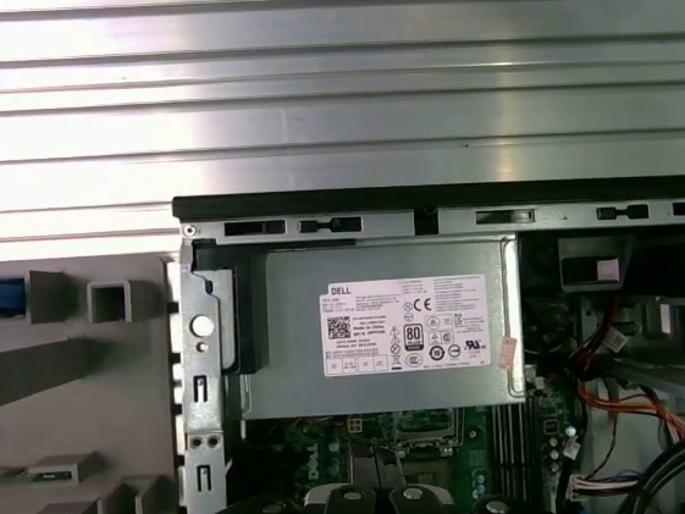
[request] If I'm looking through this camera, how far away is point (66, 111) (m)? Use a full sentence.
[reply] In this image, the depth of point (66, 111) is roughly 0.385 m.
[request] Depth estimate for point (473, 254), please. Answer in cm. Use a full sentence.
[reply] The camera sees point (473, 254) at a depth of 22.3 cm.
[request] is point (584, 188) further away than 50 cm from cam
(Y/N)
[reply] N
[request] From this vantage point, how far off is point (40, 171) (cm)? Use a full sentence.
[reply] The z-distance from the camera to point (40, 171) is 38.2 cm.
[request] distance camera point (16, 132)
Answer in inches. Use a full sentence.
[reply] Point (16, 132) lies at roughly 15.1 in from the camera.
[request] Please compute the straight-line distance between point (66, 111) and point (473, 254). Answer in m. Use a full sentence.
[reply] Between point (66, 111) and point (473, 254), the distance is 0.343 m.
